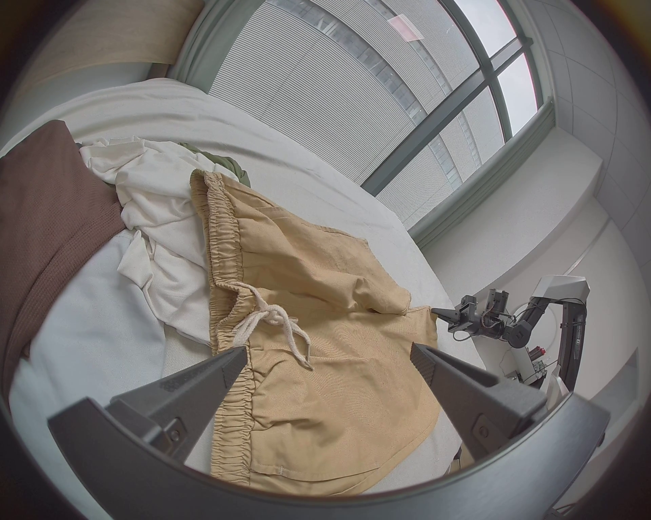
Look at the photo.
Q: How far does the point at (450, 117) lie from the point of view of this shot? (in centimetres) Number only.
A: 92
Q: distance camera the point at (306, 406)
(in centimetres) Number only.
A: 13
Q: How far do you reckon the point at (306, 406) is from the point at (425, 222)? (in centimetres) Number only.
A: 190
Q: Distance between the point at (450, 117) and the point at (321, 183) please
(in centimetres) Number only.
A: 129
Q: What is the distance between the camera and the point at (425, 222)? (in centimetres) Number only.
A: 163
